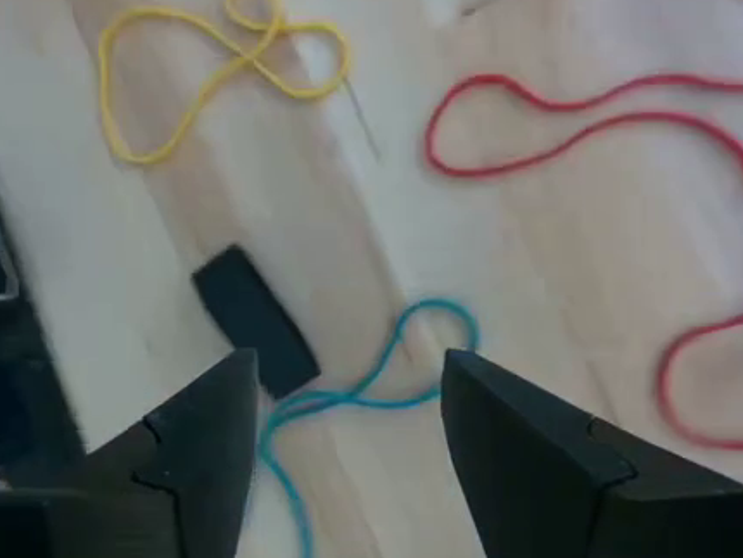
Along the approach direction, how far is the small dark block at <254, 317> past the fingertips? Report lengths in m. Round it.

0.08

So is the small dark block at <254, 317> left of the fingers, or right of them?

left

